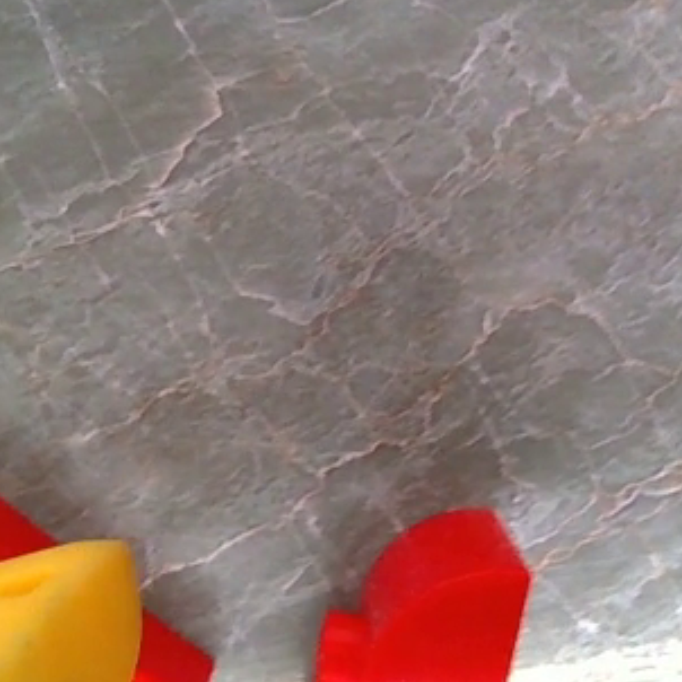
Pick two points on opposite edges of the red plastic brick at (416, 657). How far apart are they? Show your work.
Actual span ≈ 2.9 cm
Edges: (321, 636), (506, 678)
Span in the image = √((506 − 321)² + (678 − 636)²) = 190 px
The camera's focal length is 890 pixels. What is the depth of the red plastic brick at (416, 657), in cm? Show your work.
Depth = focal length × actual span / span in the image = 890 × 2.9 / 190 = 13.6 cm
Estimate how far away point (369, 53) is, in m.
0.15
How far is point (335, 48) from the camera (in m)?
0.15
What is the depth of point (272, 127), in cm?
14.8
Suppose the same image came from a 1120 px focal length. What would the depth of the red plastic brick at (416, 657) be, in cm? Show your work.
Depth = focal length × actual span / span in the image = 1120 × 2.9 / 190 = 17.1 cm
